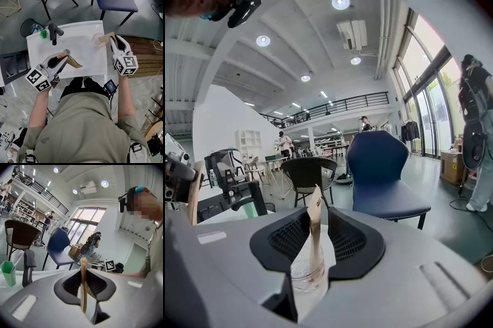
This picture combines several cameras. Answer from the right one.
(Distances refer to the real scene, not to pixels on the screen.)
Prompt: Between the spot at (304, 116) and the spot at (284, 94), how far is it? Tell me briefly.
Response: ~2.31 meters

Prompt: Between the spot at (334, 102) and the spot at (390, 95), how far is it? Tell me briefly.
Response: ~3.32 meters

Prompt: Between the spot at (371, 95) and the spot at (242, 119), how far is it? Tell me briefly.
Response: ~6.70 meters

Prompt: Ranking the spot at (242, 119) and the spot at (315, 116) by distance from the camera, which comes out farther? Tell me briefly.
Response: The more distant is the spot at (315, 116).

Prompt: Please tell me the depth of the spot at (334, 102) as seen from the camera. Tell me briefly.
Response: 5.56 meters, roughly.

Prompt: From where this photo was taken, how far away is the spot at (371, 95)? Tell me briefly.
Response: Looks like 4.84 meters.

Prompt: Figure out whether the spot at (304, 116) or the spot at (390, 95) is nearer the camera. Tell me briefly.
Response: The closer one is the spot at (390, 95).

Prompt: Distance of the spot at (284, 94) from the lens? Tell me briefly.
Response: Around 5.63 meters.

